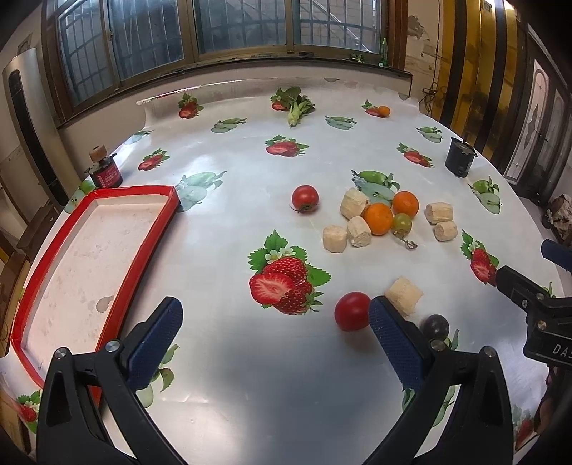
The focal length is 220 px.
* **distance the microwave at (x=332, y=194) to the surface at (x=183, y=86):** Microwave not found.
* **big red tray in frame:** Yes.
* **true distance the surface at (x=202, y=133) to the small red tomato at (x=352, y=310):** 470 millimeters.
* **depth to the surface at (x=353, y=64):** 961 millimeters.
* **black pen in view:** No.
